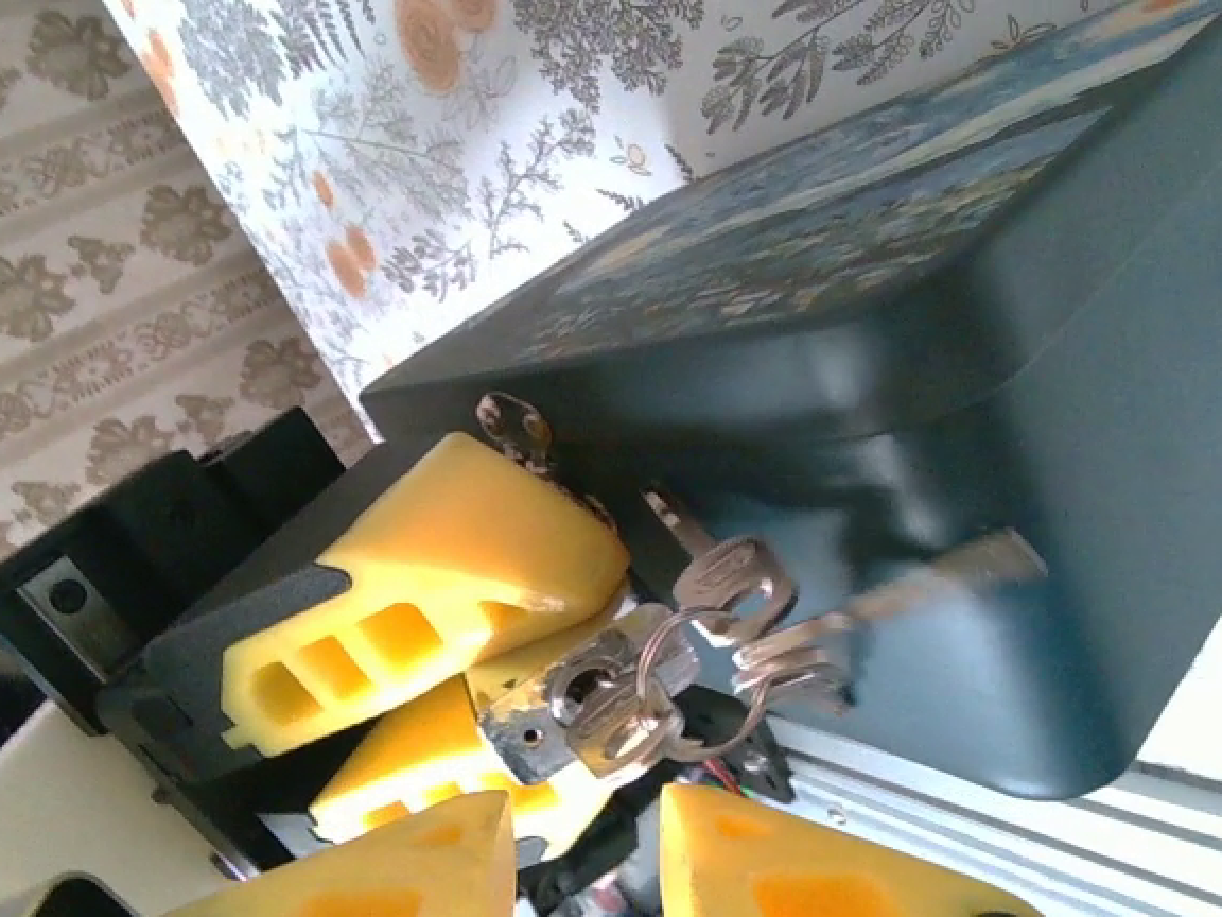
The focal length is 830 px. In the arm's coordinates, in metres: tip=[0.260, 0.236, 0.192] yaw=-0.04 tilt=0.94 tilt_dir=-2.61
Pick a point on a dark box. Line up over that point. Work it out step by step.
Dark box: pixel (911, 361)
Where the gripper would land: (661, 756)
Error right in the picture ≈ -0.003 m
Error up in the picture ≈ 0.039 m
Picture right, in the arm's axes = (cos(yaw), sin(yaw)) = (cos(-0.04), sin(-0.04)) = (0.999, -0.040)
Picture up, in the arm's axes = (-sin(yaw), cos(yaw)) = (0.040, 0.999)
Move = error right * picture right + error up * picture up = -0.003 * (0.999, -0.040) + 0.039 * (0.040, 0.999) = (-0.001, 0.039) m
Goal = tip + move = (0.260, 0.236) + (-0.001, 0.039) = (0.259, 0.275) m
Distance to move = sqrt((-0.001)^2 + 0.039^2) = 0.039 m
Already lined up (within 0.02 m)? 0.039 >= 0.02, so no
